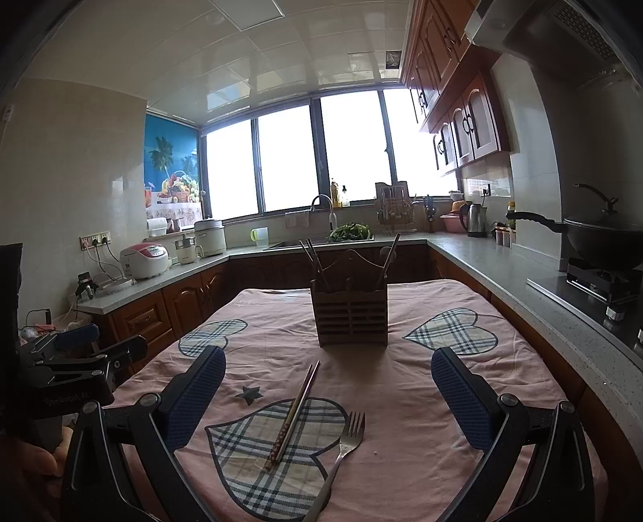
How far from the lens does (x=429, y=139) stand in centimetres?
183.3

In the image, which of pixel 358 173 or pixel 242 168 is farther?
pixel 242 168

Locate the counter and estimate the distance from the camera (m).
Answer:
(492,278), 0.611 m

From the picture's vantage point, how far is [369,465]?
0.702 feet

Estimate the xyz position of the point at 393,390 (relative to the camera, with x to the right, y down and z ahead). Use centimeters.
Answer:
(10.0, 17.2, 33.4)

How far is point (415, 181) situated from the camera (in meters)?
2.09

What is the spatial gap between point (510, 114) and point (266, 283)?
5.947ft

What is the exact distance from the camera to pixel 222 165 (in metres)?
2.38

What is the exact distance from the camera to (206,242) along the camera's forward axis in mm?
1806

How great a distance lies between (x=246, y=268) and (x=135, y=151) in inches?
53.64

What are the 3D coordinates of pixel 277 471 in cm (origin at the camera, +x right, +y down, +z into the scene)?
(-5.7, 22.5, 21.4)

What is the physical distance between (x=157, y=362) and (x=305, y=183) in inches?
85.57

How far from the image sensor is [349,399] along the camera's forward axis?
330 mm

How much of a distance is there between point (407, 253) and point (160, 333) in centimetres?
154.1

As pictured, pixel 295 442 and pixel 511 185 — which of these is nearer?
pixel 295 442

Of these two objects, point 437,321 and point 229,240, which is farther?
point 229,240

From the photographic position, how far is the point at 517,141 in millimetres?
679

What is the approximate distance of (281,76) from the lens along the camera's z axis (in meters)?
1.61
